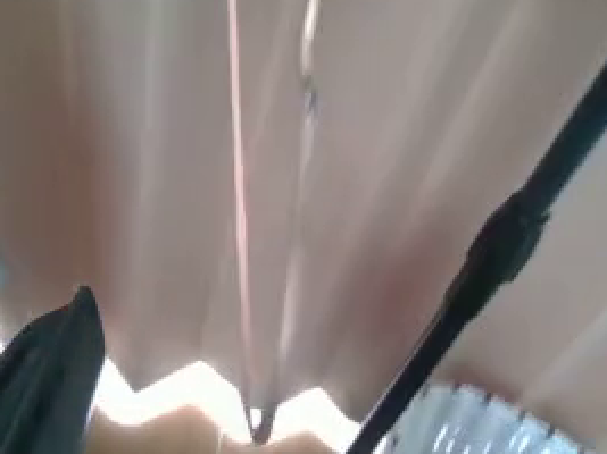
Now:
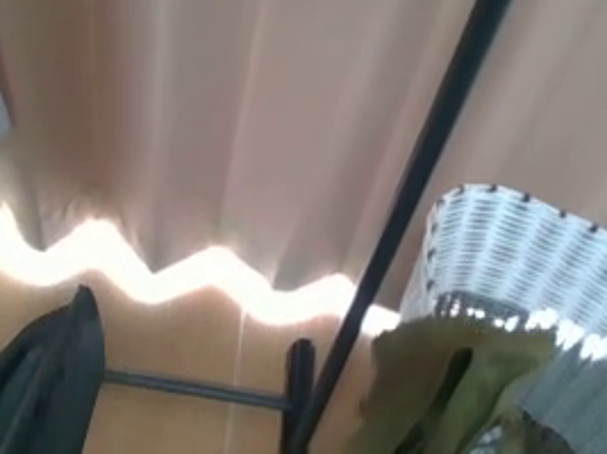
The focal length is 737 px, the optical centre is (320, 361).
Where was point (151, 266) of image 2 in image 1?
[132, 385]
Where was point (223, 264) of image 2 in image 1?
[204, 381]
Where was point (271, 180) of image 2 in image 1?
[251, 322]
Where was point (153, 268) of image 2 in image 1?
[134, 388]
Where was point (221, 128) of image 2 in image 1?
[203, 280]
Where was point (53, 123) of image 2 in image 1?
[39, 269]
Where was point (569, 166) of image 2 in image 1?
[540, 323]
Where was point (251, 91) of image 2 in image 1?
[233, 255]
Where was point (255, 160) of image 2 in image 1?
[236, 306]
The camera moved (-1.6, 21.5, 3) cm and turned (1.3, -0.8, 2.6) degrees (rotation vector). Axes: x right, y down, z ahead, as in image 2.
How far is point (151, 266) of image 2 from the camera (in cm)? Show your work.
Same point in image 1: (132, 385)
Lens distortion: small
Corrected for the turn = (132, 385) rotated by (-1.3, 0.8, -2.6) degrees = (144, 410)
Parallax in y = 410 - 266 = 144 px
Pixels from centre = 410 - 361 = 49 px
Depth = (focal length * move down - pixels from centre * move ahead) / parallax = (737 * 21.5 - 49 * 3) / 144 = (15845.5 - 147) / 144 = 15698.5 / 144 = 109.0 cm
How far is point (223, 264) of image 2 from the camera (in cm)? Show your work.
Same point in image 1: (204, 381)
Lens distortion: small
Corrected for the turn = (204, 381) rotated by (-1.3, 0.8, -2.6) degrees = (216, 403)
Parallax in y = 403 - 264 = 139 px
Pixels from centre = 403 - 361 = 42 px
Depth = (focal length * move down - pixels from centre * move ahead) / parallax = (737 * 21.5 - 42 * 3) / 139 = (15845.5 - 126) / 139 = 15719.5 / 139 = 113.1 cm
